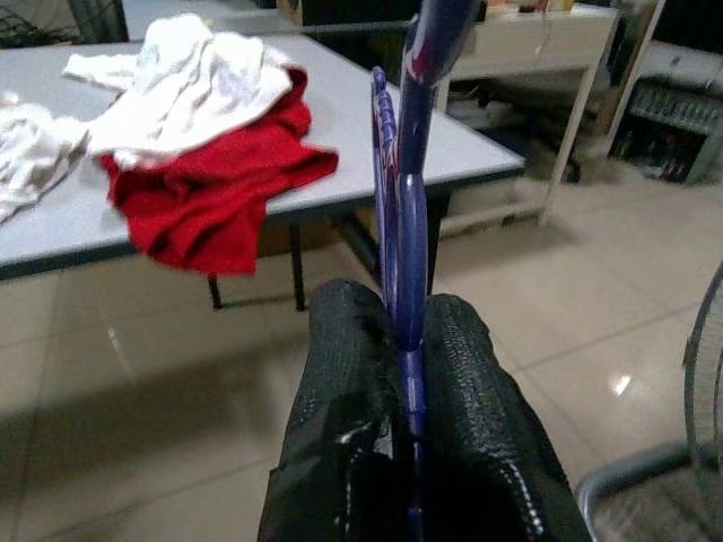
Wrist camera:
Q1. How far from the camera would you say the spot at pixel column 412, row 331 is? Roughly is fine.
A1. Around 3 in.

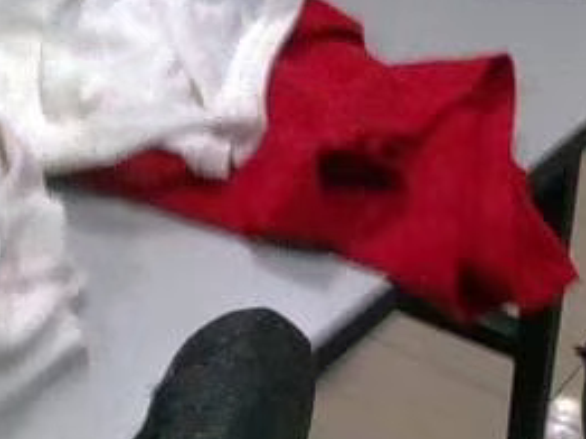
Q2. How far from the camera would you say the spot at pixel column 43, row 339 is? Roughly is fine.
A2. Around 11 in.

